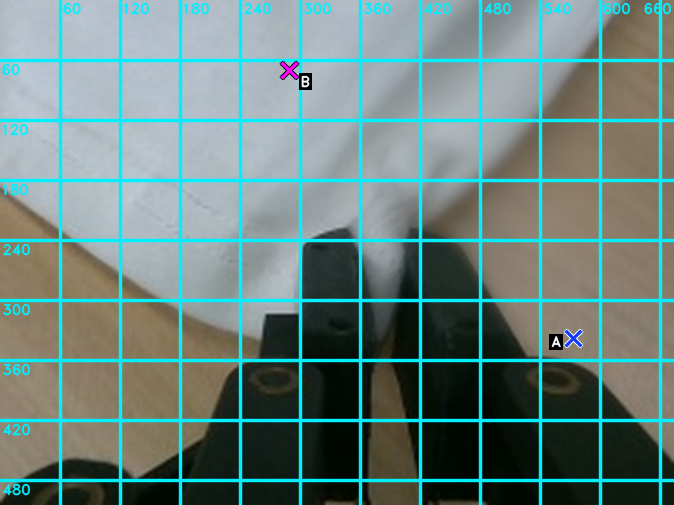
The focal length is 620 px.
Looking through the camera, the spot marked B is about 121 mm away.
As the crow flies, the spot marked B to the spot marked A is 75 mm.
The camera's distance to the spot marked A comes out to 120 mm.
